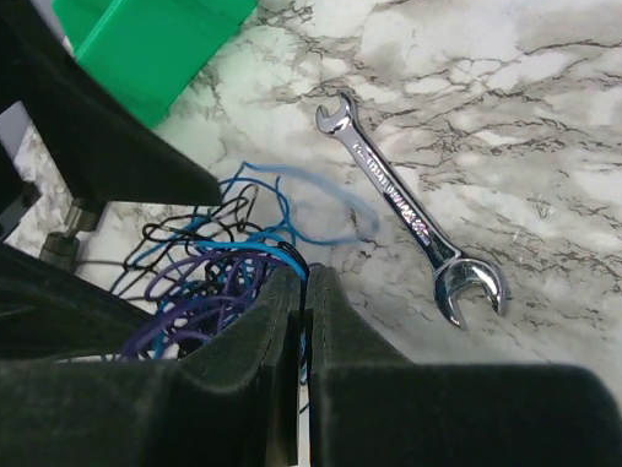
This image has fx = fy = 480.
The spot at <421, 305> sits 211 mm from the camera.
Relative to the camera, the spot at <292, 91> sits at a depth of 297 mm.
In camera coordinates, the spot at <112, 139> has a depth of 200 mm.
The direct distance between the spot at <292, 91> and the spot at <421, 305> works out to 159 mm.
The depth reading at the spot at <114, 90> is 348 mm.
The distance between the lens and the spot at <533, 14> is 206 mm.
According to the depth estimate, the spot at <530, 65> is 202 mm from the camera.
